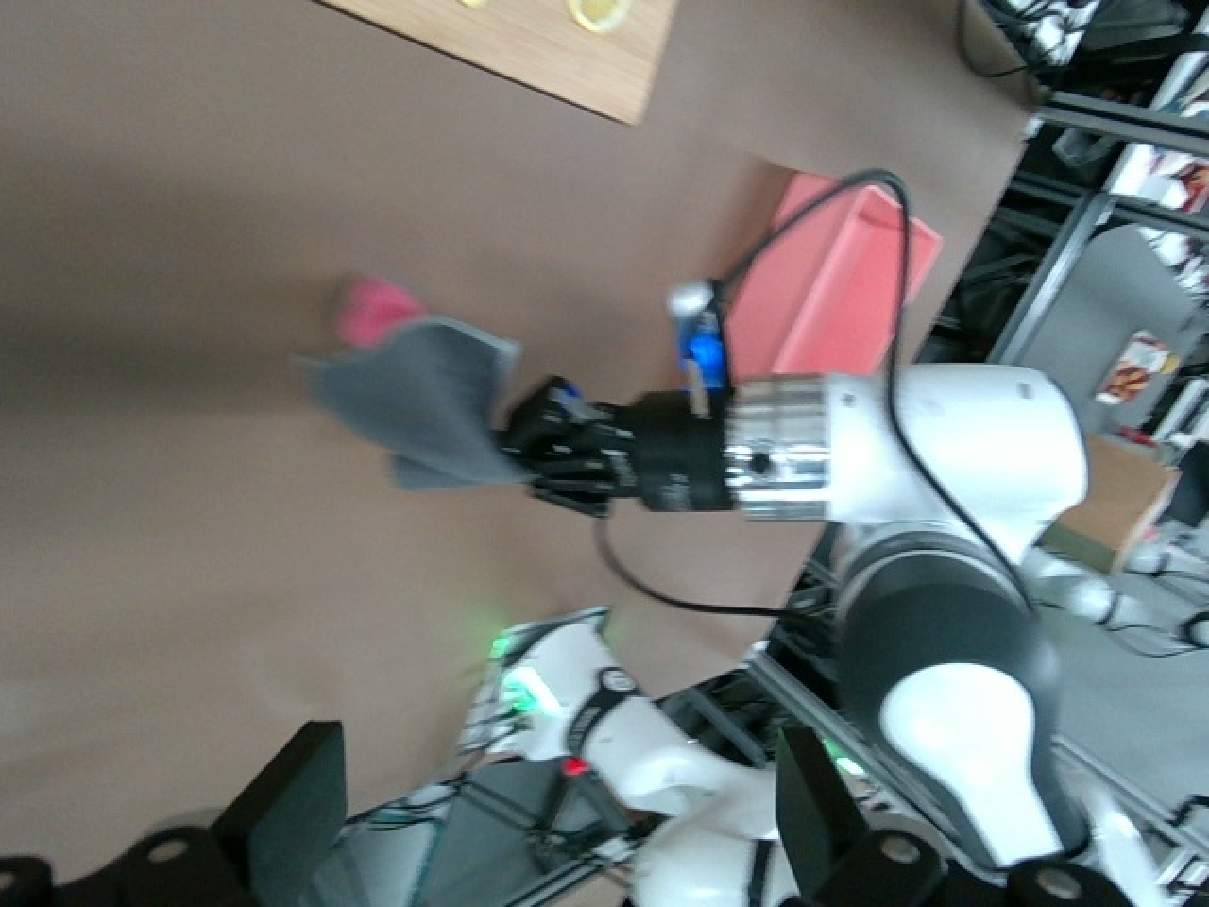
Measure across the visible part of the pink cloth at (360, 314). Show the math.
Physical size ≈ 6.3 cm
Opposite edges: (336, 330), (402, 289)
Size in the image = √((402 − 336)² + (330 − 289)²) = 78 px
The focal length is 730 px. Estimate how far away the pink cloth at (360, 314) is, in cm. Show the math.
Distance from the camera = focal length × physical size / size in the image = 730 × 6.3 / 78 = 59.0 cm
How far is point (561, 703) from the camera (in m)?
0.948
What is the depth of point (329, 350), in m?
0.596
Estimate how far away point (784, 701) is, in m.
1.577
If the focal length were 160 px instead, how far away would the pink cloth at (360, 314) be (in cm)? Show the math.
Distance from the camera = focal length × physical size / size in the image = 160 × 6.3 / 78 = 12.9 cm
